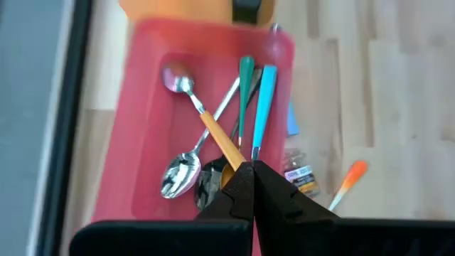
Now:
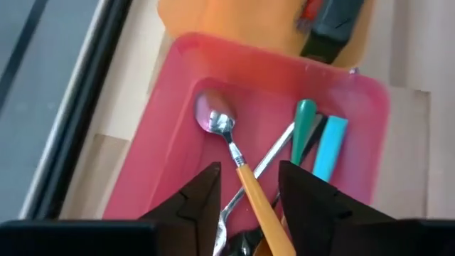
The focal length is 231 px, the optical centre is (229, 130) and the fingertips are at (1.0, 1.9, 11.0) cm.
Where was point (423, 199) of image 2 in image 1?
[338, 119]
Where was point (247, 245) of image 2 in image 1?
[217, 168]
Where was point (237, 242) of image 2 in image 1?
[208, 167]
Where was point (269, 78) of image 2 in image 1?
[214, 44]
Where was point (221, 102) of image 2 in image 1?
[181, 70]
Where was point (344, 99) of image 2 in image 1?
[271, 51]
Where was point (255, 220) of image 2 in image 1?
[219, 151]
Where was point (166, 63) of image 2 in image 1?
[134, 45]
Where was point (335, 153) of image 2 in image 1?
[271, 94]
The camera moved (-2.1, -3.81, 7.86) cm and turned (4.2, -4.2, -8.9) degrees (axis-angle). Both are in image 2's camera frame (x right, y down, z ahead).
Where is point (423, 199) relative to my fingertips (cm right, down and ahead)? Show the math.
Same point in image 1: (338, 119)
Lens distortion: small
Corrected for the turn = (338, 119) rotated by (-4.2, 4.2, 8.9) degrees = (359, 155)
Parallax in x = 359 - 423 = -64 px
Pixels from centre = 359 - 229 = 130 px
Depth = (focal length · move right - pixels from centre · move ahead) / parallax = (231 · (-2.1) - 130 · 7.86) / (-64) = (-485.1 - 1021.8) / (-64) = -1506.9 / (-64) = 23.5 cm
Right of the camera ≈ 20.0 cm
Down from the camera ≈ 7.1 cm
From the fingertips = (right, down, depth) - fingertips = (20.0, 7.1, 23.5) - (1.0, 1.9, 11.0) = (19.0, 5.2, 12.5) cm
If I closed now, would that point be between the fingertips? no
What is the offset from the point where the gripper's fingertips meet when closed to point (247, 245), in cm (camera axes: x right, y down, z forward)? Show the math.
Same point in image 1: (217, 168)
Lens distortion: small
Corrected for the turn = (217, 168) rotated by (-4.2, 4.2, 8.9) degrees = (227, 184)
Parallax in y = 184 - 245 = -61 px
Pixels from centre = 184 - 130 = 54 px
Depth = (focal length · move down - pixels from centre · move ahead) / parallax = (231 · (-3.81) - 54 · 7.86) / (-61) = (-880.11 - 424.44) / (-61) = -1304.55 / (-61) = 21.4 cm
Right of the camera = (x - centre x) · depth / focal length = (247 - 229) · 21.4 / 231 = 1.7 cm
Down from the camera = (y - centre y) · depth / focal length = (245 - 130) · 21.4 / 231 = 10.7 cm
From the fingertips = (right, down, depth) - fingertips = (1.7, 10.7, 21.4) - (1.0, 1.9, 11.0) = (0.7, 8.8, 10.4) cm
If I closed now, would that point be between the fingertips? no
